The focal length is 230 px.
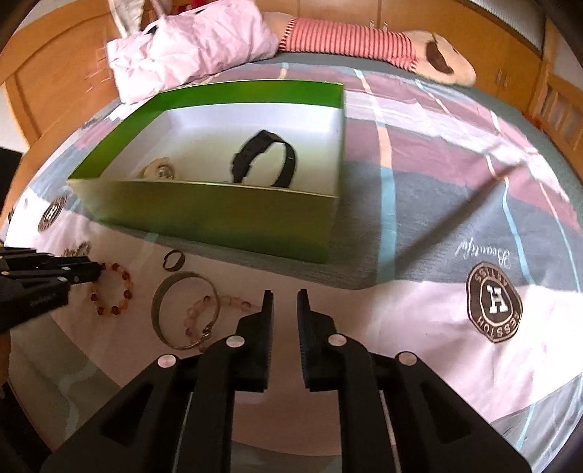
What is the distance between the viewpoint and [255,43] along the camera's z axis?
0.53 m

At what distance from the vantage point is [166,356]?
0.06m

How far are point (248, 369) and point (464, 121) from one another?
0.59 meters

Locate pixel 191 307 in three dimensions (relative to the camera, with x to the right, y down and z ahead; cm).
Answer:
(-7.5, 5.3, 15.5)

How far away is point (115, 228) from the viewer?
0.20 metres

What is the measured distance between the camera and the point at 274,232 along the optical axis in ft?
0.50

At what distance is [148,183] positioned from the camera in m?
0.13

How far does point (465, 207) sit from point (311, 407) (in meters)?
0.25

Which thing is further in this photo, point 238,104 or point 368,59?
point 368,59

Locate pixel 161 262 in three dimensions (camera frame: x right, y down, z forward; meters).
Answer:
(-0.114, 0.022, 0.177)

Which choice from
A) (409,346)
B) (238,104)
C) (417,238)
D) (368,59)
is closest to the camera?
(409,346)

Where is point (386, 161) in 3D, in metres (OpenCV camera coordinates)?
(0.115, -0.090, 0.249)

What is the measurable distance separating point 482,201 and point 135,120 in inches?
17.95

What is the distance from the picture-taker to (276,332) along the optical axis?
145 millimetres

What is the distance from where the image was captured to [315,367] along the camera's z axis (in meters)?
0.07

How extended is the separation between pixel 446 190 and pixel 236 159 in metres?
0.23

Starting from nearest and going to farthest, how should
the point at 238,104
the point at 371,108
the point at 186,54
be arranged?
the point at 238,104, the point at 371,108, the point at 186,54

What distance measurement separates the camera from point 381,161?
0.25m

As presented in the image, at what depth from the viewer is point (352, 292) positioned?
161 millimetres

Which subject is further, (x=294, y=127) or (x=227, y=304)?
(x=294, y=127)

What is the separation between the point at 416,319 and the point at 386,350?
3.4 centimetres

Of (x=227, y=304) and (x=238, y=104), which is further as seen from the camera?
(x=238, y=104)

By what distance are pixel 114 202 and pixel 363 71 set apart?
649mm
